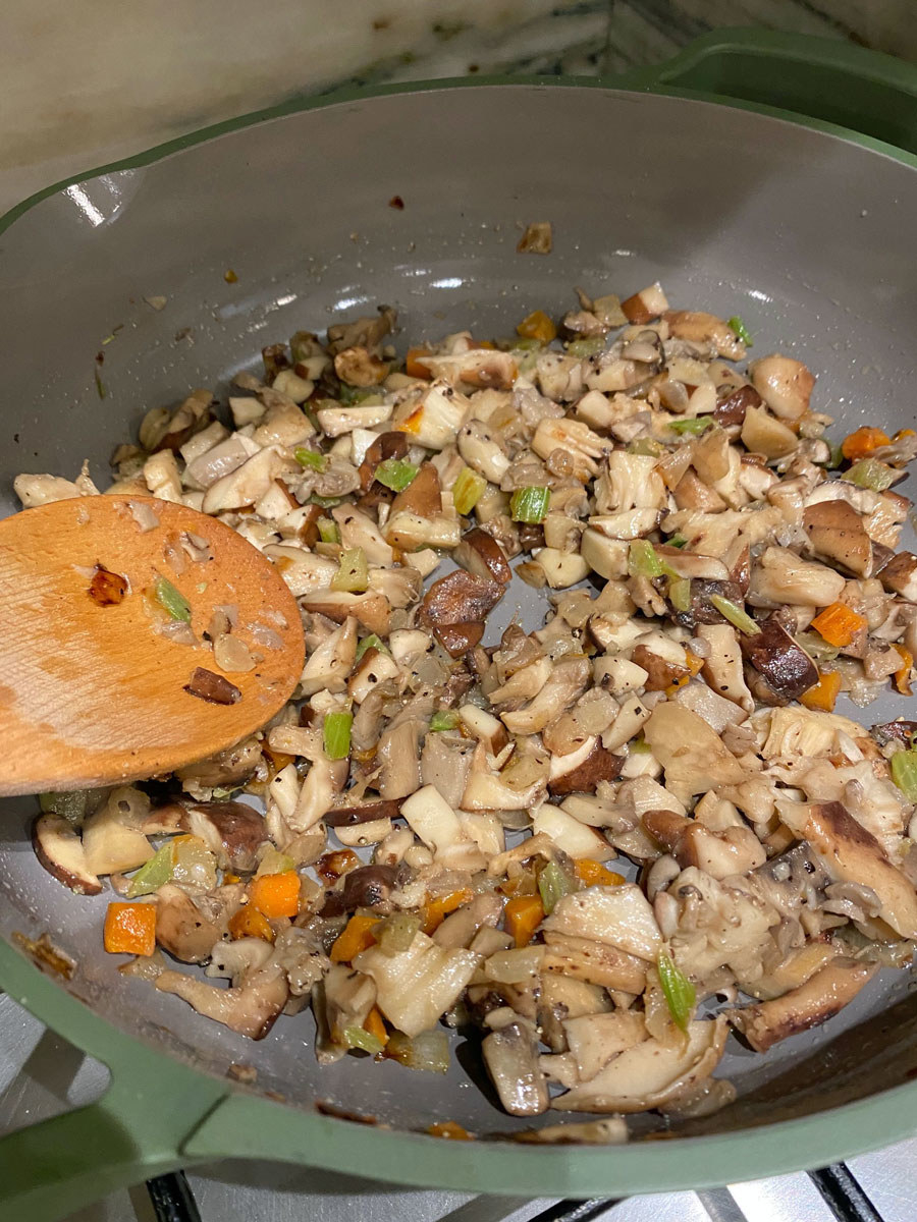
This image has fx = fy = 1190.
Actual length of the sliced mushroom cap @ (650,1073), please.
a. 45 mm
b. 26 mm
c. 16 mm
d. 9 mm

a. 45 mm

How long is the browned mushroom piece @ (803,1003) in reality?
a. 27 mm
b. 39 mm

b. 39 mm

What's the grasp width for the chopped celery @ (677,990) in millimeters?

8 mm

